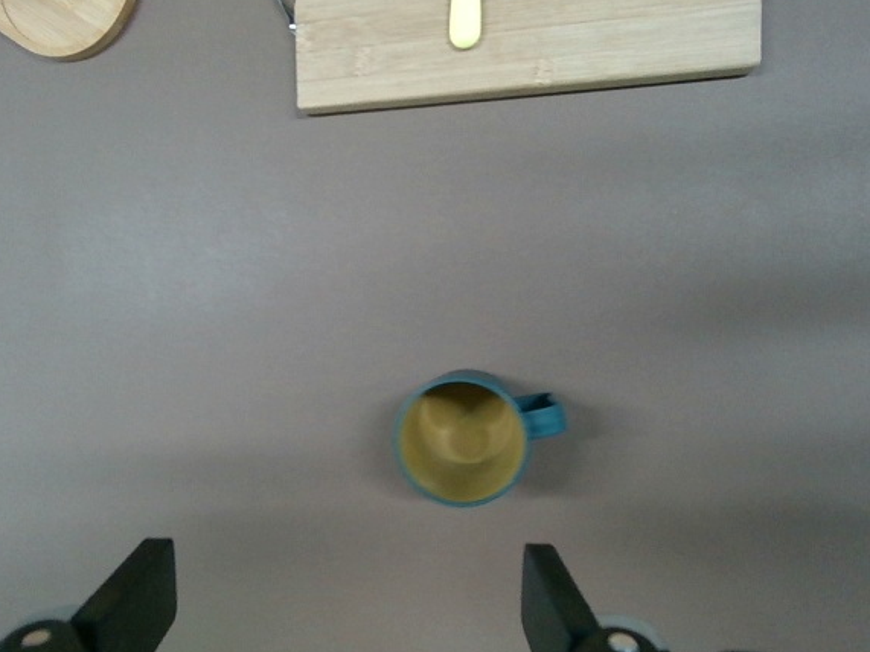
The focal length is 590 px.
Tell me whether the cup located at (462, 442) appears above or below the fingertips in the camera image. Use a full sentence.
In the camera image, the cup located at (462, 442) is above the fingertips.
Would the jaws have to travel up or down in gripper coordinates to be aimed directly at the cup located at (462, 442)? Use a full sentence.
In the gripper's own frame, the vertical direction toward the cup located at (462, 442) is down.
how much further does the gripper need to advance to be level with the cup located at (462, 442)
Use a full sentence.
Depth-wise, along the approach, the cup located at (462, 442) lies in front of the fingers by 27.9 cm.
